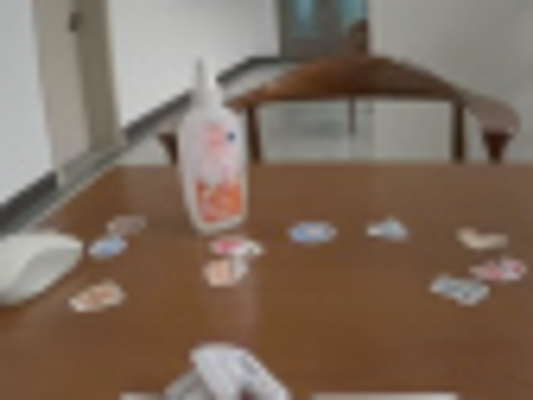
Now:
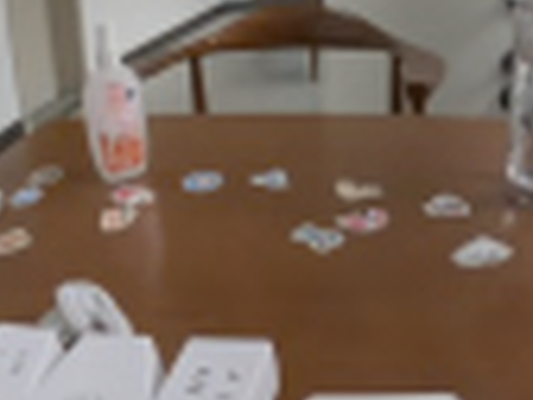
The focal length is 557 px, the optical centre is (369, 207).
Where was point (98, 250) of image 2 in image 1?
[210, 307]
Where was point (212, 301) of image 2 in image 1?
[365, 362]
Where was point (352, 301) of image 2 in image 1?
[517, 354]
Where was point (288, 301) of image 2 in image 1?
[451, 358]
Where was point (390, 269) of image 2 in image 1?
out of view
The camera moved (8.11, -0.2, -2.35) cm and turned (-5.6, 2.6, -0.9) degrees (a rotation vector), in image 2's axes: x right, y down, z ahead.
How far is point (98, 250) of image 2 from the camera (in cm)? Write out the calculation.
Match in image 1: (210, 307)
Lens distortion: too large to triangulate
Estimated depth: about 38.8 cm
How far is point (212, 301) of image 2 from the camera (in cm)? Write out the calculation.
Match in image 1: (365, 362)
Lens distortion: too large to triangulate
Estimated depth: about 33.7 cm
